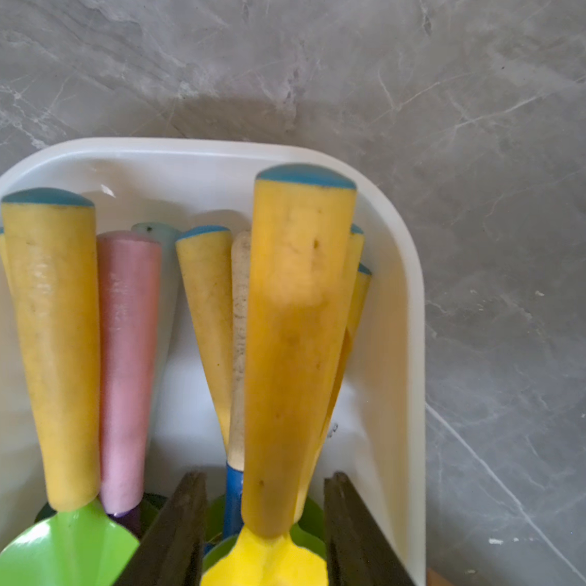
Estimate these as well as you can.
Query: Would a leftward sideways sweep of the gripper, in the camera's view, be the direction that could clip the wooden handle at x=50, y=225?
Result: yes
Query: If this photo were flipped horizontally, would the wooden handle appear on the left or right side of the gripper?
Result: right
